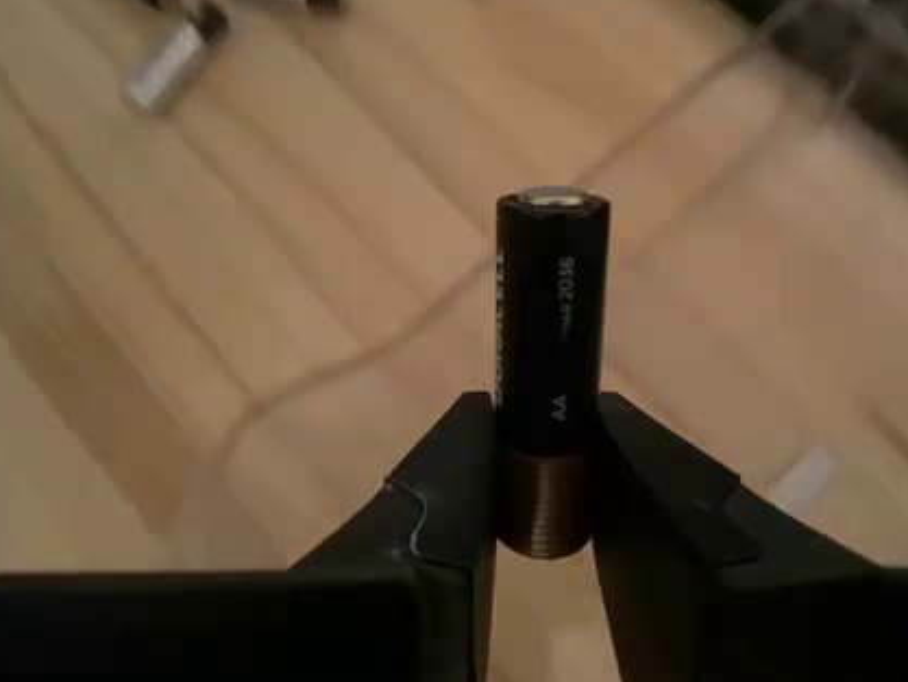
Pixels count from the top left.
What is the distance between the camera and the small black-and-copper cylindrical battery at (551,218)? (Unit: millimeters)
83 mm or so.
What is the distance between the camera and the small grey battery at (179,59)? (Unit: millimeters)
262 mm or so.
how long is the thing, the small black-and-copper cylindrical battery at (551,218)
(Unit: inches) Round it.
Maybe 2 in.
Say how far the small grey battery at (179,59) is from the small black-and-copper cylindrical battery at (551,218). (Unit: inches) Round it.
I get 9 in.
